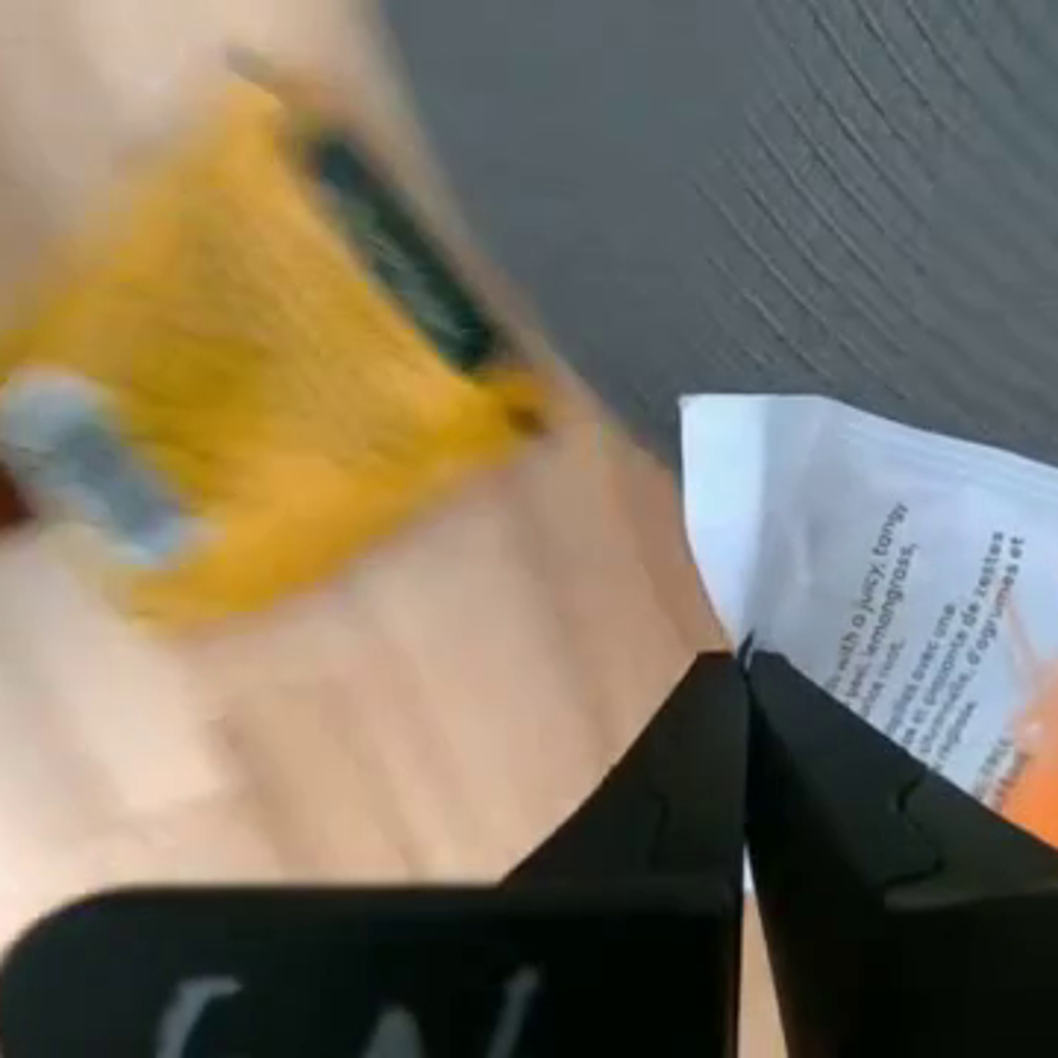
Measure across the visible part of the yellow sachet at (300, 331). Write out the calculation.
Real span ~ 6.7 cm
Opposite edges: (74, 528), (422, 226)
Apparent span = sqrt((422 - 74)**2 + (528 - 226)**2) = 461 px
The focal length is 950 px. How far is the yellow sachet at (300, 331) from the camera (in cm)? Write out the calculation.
Depth = focal length * real span / apparent span = 950 * 6.7 / 461 = 13.8 cm
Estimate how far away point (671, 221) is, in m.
0.14
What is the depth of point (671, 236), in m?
0.14
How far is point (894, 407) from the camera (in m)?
0.14
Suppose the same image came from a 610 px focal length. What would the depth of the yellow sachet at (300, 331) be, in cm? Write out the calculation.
Depth = focal length * real span / apparent span = 610 * 6.7 / 461 = 8.9 cm
